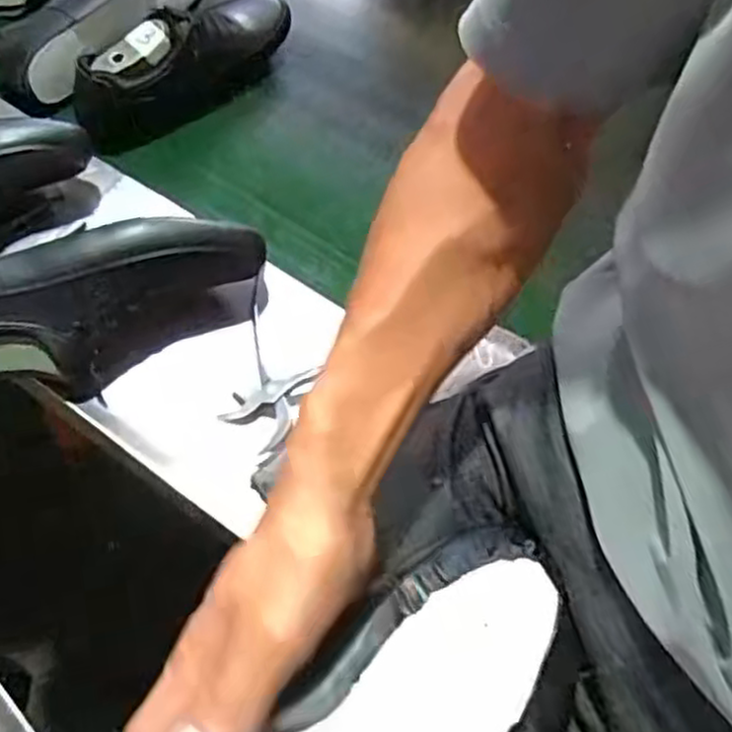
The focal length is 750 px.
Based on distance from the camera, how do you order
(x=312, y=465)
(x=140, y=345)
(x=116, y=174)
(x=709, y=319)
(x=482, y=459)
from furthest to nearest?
1. (x=116, y=174)
2. (x=140, y=345)
3. (x=482, y=459)
4. (x=312, y=465)
5. (x=709, y=319)

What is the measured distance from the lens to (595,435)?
15.37 inches

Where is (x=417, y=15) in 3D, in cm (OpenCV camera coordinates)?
(7.6, -52.8, 111.0)

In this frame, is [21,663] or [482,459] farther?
[21,663]

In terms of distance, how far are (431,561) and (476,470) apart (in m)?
0.068

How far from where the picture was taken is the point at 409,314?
37.0 cm

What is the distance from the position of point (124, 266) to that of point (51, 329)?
7.8 centimetres

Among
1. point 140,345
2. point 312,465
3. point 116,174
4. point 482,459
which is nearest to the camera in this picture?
point 312,465

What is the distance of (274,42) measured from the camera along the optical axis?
851mm

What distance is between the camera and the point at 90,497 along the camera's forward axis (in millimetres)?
1286

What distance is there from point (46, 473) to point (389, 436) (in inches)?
41.49

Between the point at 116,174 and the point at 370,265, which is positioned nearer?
the point at 370,265

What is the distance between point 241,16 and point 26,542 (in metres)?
0.922

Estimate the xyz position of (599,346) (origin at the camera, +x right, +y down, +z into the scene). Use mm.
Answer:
(119, -12, 422)

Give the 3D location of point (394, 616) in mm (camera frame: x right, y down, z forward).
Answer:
(10, 113, 366)

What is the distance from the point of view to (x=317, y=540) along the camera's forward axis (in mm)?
339

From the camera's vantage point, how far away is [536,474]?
437 millimetres

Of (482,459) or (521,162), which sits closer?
(521,162)

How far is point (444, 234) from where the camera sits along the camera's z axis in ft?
1.228

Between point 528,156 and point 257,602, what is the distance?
238mm

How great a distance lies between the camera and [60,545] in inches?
49.51

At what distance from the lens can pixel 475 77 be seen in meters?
0.374

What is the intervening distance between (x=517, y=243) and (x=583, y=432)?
98 mm
